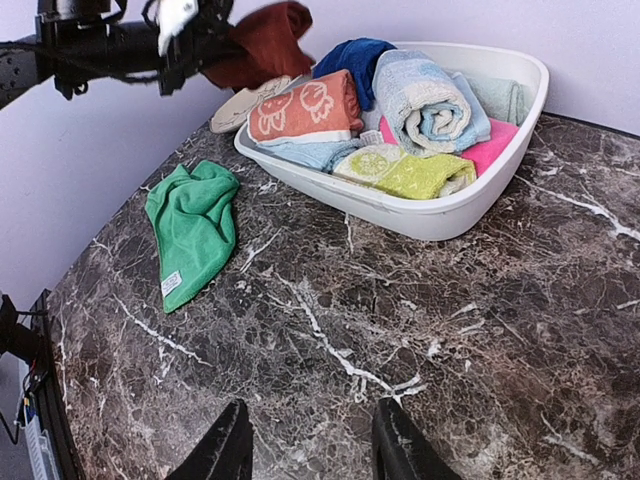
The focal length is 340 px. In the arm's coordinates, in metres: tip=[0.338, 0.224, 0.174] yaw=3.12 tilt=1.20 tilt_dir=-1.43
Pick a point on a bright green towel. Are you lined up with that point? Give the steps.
Bright green towel: pixel (187, 209)
Going straight down, the gripper lands at: (403, 453)
Gap right in the picture: about -0.248 m
Gap up in the picture: about 0.322 m
Picture right, in the arm's axes = (cos(yaw), sin(yaw)) = (cos(3.12), sin(3.12)) = (-1.000, 0.022)
Picture up, in the arm's axes = (-sin(yaw), cos(yaw)) = (-0.022, -1.000)
Move = gap right * picture right + gap up * picture up = -0.248 * (-1.000, 0.022) + 0.322 * (-0.022, -1.000) = (0.241, -0.327) m
New position = tip + move = (0.338, 0.224) + (0.241, -0.327) = (0.579, -0.103) m
Distance to move = sqrt(0.241^2 + (-0.327)^2) = 0.406 m
Lined up (within 0.02 m)? 0.406 >= 0.02, so no
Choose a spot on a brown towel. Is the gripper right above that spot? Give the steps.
Brown towel: pixel (270, 32)
Going straight down, the gripper lands at: (403, 453)
Gap right in the picture: about -0.029 m
Gap up in the picture: about 0.328 m
Picture right, in the arm's axes = (cos(yaw), sin(yaw)) = (cos(3.12), sin(3.12)) = (-1.000, 0.022)
Picture up, in the arm's axes = (-sin(yaw), cos(yaw)) = (-0.022, -1.000)
Move = gap right * picture right + gap up * picture up = -0.029 * (-1.000, 0.022) + 0.328 * (-0.022, -1.000) = (0.022, -0.329) m
New position = tip + move = (0.338, 0.224) + (0.022, -0.329) = (0.360, -0.105) m
Distance to move = sqrt(0.022^2 + (-0.329)^2) = 0.330 m
Lined up (within 0.02 m)? 0.330 >= 0.02, so no
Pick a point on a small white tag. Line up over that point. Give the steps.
Small white tag: pixel (172, 282)
Going straight down, the gripper lands at: (403, 453)
Gap right in the picture: about -0.271 m
Gap up in the picture: about 0.221 m
Picture right, in the arm's axes = (cos(yaw), sin(yaw)) = (cos(3.12), sin(3.12)) = (-1.000, 0.022)
Picture up, in the arm's axes = (-sin(yaw), cos(yaw)) = (-0.022, -1.000)
Move = gap right * picture right + gap up * picture up = -0.271 * (-1.000, 0.022) + 0.221 * (-0.022, -1.000) = (0.266, -0.227) m
New position = tip + move = (0.338, 0.224) + (0.266, -0.227) = (0.604, -0.003) m
Distance to move = sqrt(0.266^2 + (-0.227)^2) = 0.350 m
Already lined up (within 0.02 m)? 0.350 >= 0.02, so no
